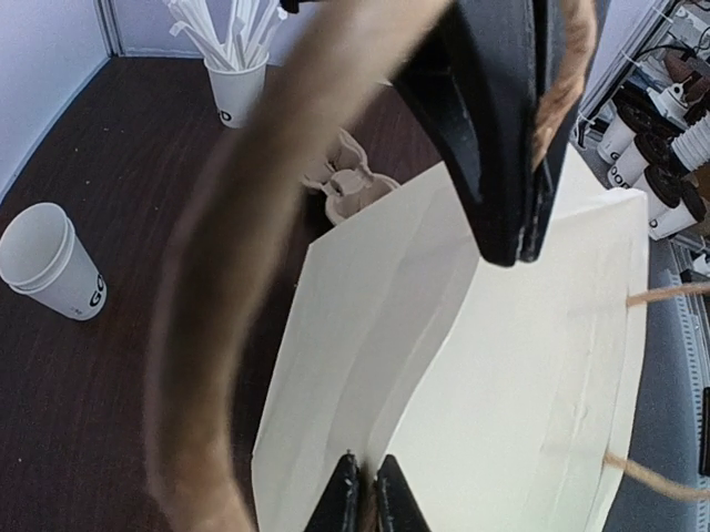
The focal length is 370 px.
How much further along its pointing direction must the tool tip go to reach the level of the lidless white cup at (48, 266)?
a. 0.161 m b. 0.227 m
a
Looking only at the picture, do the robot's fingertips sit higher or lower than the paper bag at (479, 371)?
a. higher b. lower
b
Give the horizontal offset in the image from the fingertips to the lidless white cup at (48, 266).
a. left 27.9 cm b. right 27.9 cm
a
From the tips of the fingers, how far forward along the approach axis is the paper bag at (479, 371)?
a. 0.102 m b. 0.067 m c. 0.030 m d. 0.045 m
a
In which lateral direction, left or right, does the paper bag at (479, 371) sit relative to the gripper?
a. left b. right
b
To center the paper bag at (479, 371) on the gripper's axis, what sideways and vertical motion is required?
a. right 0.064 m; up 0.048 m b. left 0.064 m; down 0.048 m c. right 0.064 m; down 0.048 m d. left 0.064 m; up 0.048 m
c
